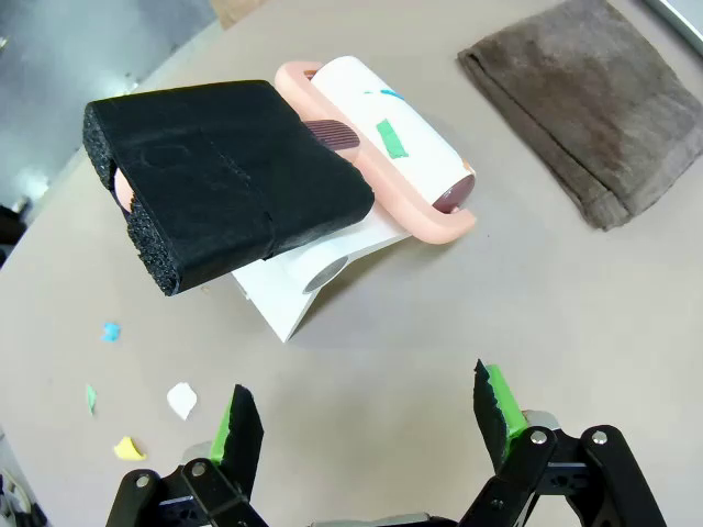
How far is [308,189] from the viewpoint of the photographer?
0.13 metres

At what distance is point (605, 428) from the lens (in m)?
0.09

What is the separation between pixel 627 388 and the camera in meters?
0.21

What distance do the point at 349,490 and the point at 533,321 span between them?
0.16 m

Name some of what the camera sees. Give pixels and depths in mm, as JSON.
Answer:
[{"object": "lint roller", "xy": [386, 143], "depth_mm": 179}]

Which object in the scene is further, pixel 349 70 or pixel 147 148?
pixel 349 70

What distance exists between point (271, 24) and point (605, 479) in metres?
0.35

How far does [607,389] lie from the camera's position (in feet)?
0.71

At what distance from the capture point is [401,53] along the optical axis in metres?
0.26

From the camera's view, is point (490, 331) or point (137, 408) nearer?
point (490, 331)

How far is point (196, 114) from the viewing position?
0.12 meters

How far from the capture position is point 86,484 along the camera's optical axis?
0.831ft

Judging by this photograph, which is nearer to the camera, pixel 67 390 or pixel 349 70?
pixel 349 70

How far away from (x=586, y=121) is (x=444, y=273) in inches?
5.83

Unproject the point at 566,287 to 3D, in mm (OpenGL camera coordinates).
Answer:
(130, -2, -227)

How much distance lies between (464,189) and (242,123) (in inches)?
4.43

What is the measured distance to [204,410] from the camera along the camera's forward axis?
24.7cm

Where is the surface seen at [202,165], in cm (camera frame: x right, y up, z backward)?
(-4.9, 3.7, -11.3)
